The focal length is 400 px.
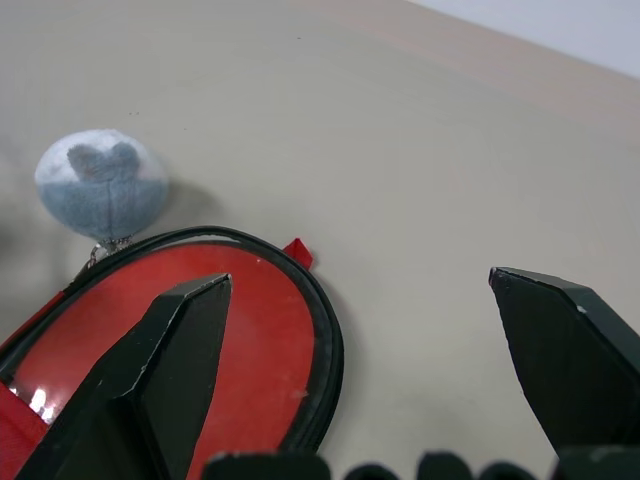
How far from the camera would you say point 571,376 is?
71 millimetres

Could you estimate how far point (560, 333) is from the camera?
0.074 metres

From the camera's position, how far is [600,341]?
0.065 metres

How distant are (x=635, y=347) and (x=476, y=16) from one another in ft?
2.224

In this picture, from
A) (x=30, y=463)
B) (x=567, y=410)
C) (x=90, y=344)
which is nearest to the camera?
(x=30, y=463)

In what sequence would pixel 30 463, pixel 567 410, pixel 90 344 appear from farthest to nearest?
pixel 90 344, pixel 567 410, pixel 30 463

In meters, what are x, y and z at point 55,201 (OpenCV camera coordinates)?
(-0.165, -0.024, 0.247)

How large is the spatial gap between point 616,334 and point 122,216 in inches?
10.61

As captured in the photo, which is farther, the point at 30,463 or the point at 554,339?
the point at 554,339

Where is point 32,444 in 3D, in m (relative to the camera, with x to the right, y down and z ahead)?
(-0.138, 0.100, 0.189)

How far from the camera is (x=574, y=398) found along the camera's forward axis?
70 millimetres

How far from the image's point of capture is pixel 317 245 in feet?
0.951

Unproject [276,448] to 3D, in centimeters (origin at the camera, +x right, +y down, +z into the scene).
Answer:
(-2.0, 10.5, 19.5)

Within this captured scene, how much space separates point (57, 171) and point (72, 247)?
6.0cm

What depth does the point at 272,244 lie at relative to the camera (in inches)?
10.93

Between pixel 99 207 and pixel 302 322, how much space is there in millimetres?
152

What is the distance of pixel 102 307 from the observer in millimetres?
243

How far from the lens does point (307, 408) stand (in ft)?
0.685

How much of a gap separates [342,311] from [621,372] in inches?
7.77

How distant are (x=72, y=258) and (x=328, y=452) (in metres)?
0.216

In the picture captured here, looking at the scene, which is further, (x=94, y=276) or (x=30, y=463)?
(x=94, y=276)

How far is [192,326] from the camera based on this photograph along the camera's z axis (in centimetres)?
7.6

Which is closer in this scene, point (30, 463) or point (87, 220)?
point (30, 463)
